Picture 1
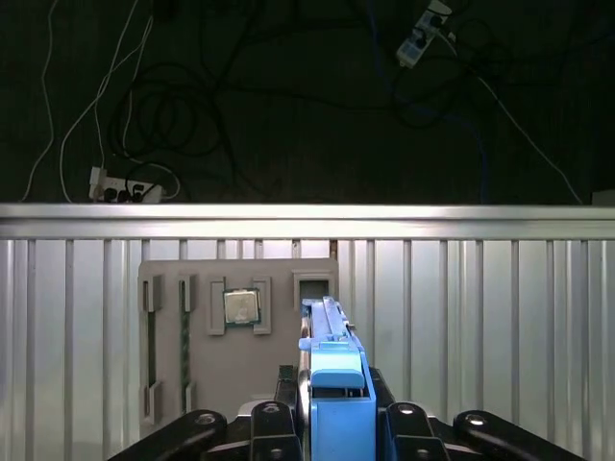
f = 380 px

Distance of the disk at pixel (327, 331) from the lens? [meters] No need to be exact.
Looks like 0.17 m.

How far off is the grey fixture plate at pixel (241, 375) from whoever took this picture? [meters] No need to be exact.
Close to 0.39 m.

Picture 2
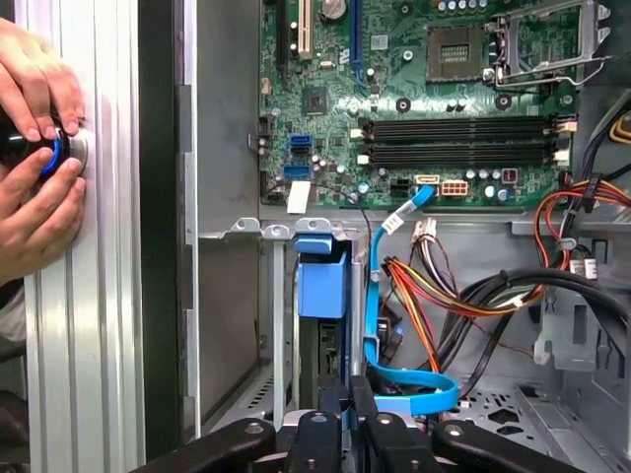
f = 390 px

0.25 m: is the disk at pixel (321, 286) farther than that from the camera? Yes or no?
no

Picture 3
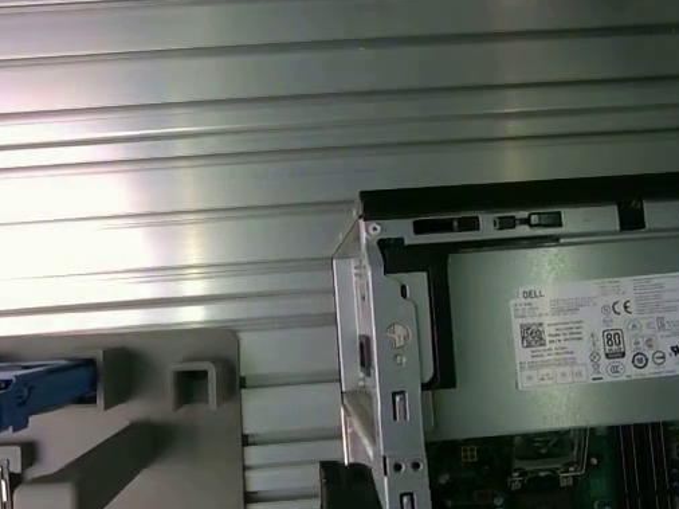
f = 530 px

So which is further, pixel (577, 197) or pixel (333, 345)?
Pixel (333, 345) lies farther out.

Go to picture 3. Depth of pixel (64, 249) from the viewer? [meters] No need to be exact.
0.36 m or so.

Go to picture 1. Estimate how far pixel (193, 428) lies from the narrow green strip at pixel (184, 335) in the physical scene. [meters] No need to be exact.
I'd say 0.30 m.

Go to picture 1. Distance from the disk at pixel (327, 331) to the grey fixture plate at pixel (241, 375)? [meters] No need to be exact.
Straight line: 0.25 m.

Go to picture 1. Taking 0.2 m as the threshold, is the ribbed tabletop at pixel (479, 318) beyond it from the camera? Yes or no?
yes

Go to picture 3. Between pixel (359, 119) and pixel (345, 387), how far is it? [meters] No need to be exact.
That's roughly 0.19 m.

